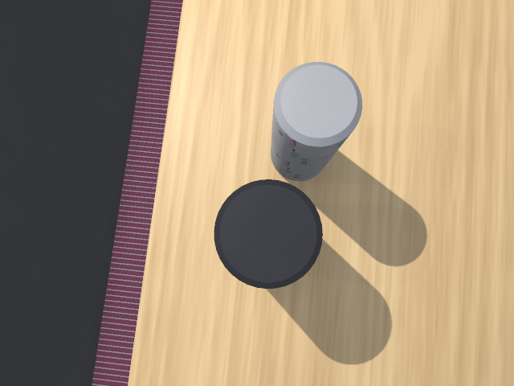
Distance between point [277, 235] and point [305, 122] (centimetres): 6.8 centimeters
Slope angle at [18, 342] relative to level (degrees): 90 deg
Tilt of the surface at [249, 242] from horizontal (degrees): 0 deg
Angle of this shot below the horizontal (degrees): 82 deg
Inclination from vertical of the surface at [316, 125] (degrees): 90 deg
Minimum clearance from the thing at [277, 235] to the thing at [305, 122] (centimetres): 2.3 centimeters
